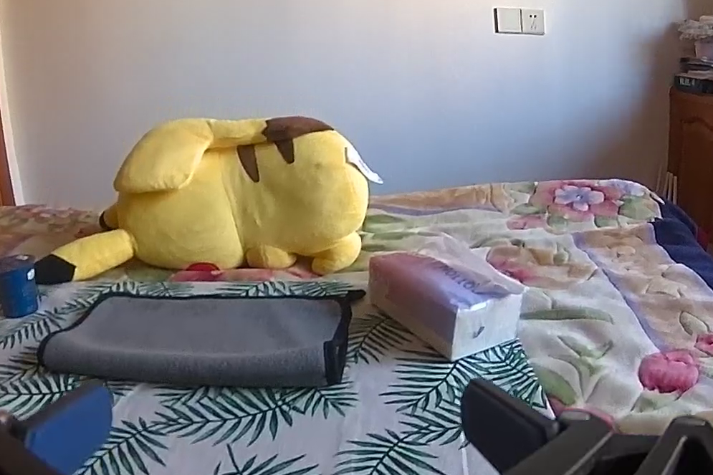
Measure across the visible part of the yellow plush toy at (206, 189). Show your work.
True span: about 21.5 cm
Opposite edges: (204, 119), (209, 262)
Span in pixels = sqrt((209 - 204)^2 + (262 - 119)^2) = 143 px
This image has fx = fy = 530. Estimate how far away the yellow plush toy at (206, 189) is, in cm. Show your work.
Distance from the camera = focal length * true span / span in pixels = 530 * 21.5 / 143 = 79.7 cm
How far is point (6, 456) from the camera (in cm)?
7.2
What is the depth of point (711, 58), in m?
1.195
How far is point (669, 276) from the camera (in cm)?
62.1
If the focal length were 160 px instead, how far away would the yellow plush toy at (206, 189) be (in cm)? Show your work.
Distance from the camera = focal length * true span / span in pixels = 160 * 21.5 / 143 = 24.1 cm
